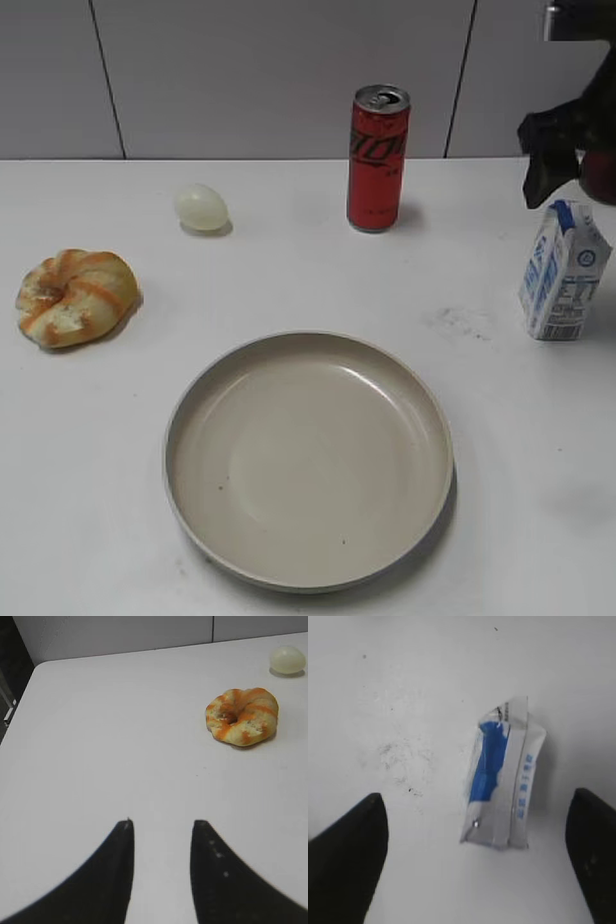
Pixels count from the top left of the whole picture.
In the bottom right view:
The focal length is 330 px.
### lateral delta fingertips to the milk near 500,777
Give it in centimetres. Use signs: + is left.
-1.2

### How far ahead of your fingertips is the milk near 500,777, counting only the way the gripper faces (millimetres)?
45

